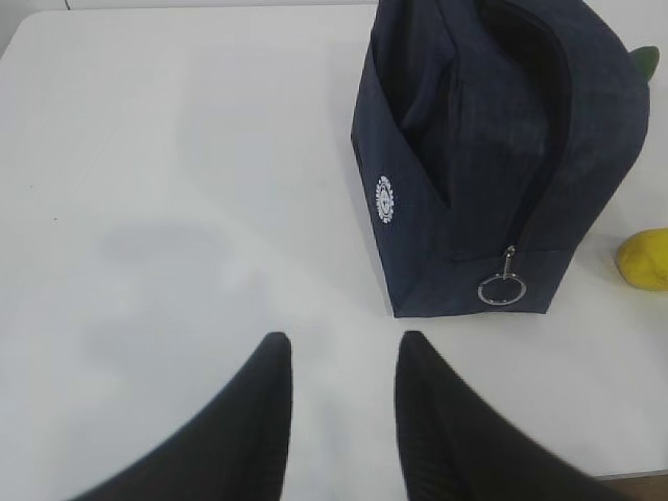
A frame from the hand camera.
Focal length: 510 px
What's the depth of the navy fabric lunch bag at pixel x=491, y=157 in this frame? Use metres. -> 0.263 m
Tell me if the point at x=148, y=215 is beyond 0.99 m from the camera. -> no
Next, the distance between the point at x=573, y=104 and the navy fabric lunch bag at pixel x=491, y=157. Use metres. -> 0.046 m
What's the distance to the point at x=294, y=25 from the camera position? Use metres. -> 0.608 m
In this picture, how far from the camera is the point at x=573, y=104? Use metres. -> 0.256 m
